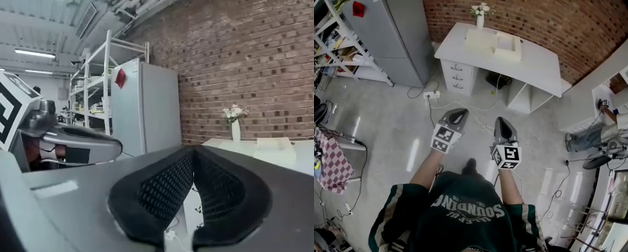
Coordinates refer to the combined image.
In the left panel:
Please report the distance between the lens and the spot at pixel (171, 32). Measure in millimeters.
1407 millimeters
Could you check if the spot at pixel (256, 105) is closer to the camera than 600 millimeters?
no
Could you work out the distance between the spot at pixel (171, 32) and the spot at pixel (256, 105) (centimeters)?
134.4 centimeters
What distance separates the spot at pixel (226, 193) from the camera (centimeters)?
7.1 centimeters
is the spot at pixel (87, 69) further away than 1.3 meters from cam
yes
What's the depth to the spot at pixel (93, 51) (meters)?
3.170 meters
